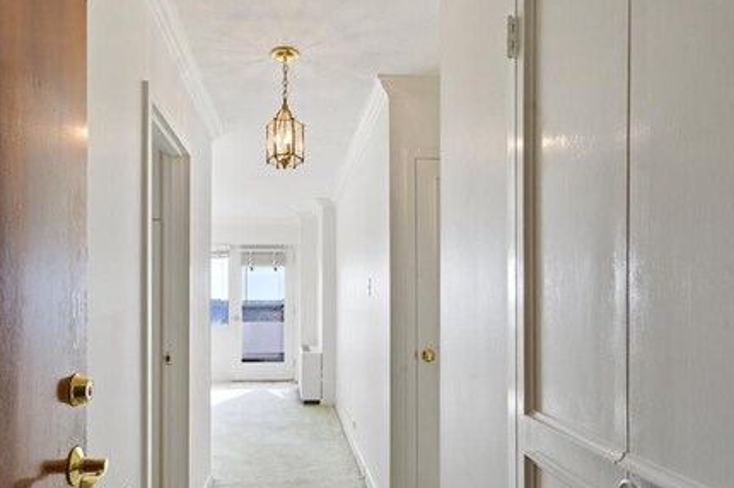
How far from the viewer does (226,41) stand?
277 cm

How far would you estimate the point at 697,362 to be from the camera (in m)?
0.79

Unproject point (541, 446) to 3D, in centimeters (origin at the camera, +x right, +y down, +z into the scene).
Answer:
(36, 42, 124)

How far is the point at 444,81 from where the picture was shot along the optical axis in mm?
2124

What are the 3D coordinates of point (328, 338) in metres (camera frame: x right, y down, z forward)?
(-0.46, 1.13, 7.03)

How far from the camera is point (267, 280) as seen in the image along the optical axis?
8.95 meters

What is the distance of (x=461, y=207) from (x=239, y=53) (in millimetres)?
1589

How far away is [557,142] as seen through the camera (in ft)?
4.02

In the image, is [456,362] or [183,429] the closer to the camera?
[456,362]

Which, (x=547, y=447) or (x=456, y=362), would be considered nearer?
(x=547, y=447)

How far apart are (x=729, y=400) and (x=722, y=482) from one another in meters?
0.10

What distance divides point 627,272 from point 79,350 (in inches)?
38.1

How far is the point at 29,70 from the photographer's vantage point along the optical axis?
0.91m

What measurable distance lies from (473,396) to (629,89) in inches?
40.9

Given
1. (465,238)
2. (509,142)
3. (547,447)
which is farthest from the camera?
(465,238)

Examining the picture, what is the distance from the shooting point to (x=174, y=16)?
8.17 ft

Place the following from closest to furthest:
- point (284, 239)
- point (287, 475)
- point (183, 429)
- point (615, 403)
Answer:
point (615, 403)
point (183, 429)
point (287, 475)
point (284, 239)

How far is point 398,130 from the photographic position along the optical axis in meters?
3.34

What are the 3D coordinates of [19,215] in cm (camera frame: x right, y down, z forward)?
(-52, -4, 87)

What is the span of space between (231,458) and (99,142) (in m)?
3.46

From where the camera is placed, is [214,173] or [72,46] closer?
[72,46]

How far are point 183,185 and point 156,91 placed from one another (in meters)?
0.73

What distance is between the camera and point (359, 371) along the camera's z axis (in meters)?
4.59
